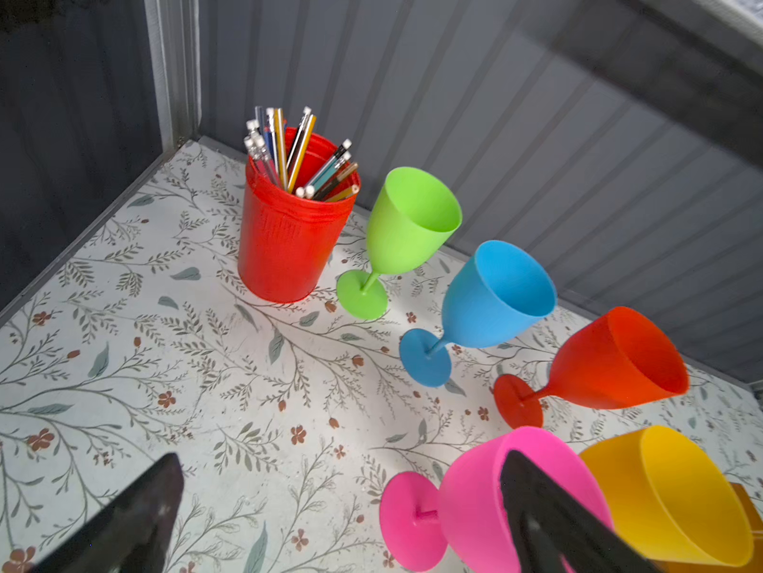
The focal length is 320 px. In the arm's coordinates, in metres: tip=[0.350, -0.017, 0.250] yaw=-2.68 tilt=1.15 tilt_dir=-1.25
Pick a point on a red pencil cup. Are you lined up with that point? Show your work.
Red pencil cup: at (291, 228)
Spot straight below the gripper: (253, 528)
Gap right in the picture ~ -0.012 m (as if seen from straight overhead; perspective puts the point's pixel right of the landing spot)
Gap up in the picture ~ 0.206 m
Picture right, in the arm's axes = (cos(yaw), sin(yaw)) = (cos(-2.68), sin(-2.68)) = (-0.895, -0.445)
Picture up, in the arm's axes = (-sin(yaw), cos(yaw)) = (0.445, -0.895)
Move = gap right * picture right + gap up * picture up = -0.012 * (-0.895, -0.445) + 0.206 * (0.445, -0.895) = (0.102, -0.179) m
New position = tip + move = (0.350, -0.017) + (0.102, -0.179) = (0.452, -0.196) m
Distance to move = sqrt(0.102**2 + (-0.179)**2) = 0.206 m
Lined up (within 0.02 m)? 0.206 >= 0.02, so no
